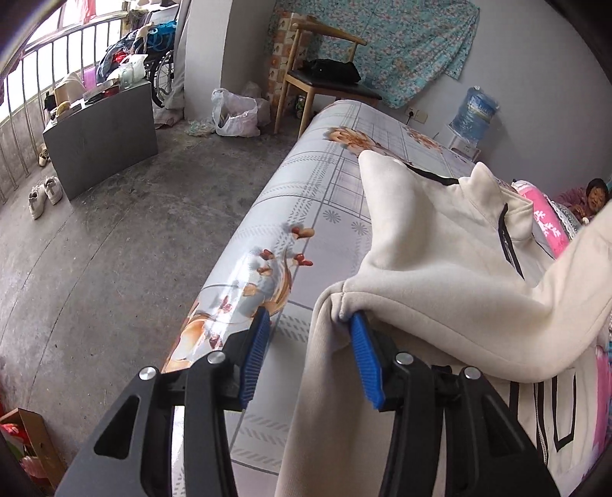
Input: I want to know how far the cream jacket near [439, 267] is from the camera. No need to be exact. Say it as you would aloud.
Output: Fifteen centimetres.
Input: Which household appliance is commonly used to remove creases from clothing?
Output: An iron.
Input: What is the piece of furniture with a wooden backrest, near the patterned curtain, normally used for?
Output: It is normally used for sitting on.
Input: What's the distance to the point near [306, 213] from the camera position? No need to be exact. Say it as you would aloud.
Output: Nineteen centimetres.
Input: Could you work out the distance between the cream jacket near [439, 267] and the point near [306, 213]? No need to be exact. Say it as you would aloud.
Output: Eleven centimetres.
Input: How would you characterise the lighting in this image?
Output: The scene is lit by daylight, with the brightest area at the upper left.
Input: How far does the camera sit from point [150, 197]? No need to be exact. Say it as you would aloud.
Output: Eighty centimetres.
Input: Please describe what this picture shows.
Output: A two-jawed gripper is positioned at a cream garment lying on a table with a patterned, glossy covering, in a room with a concrete floor, a wooden chair and various household items.
